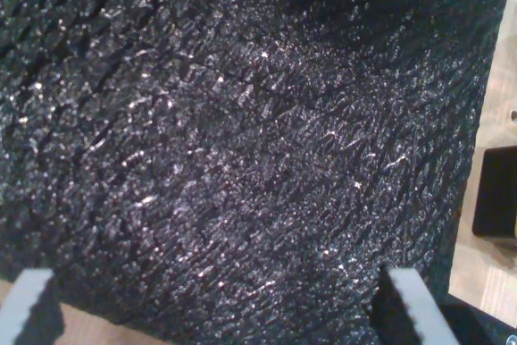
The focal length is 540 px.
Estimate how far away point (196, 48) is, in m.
0.228
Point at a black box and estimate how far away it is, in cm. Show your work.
Pixel: (495, 193)
Edge pixels: (494, 147), (494, 241)
Apparent size = 241 - 147 = 94 px
Real size ≈ 6.8 cm
Depth = focal length × real size / apparent size = 540 × 6.8 / 94 = 39.1 cm
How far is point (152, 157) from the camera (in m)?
0.211
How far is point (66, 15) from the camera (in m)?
0.207
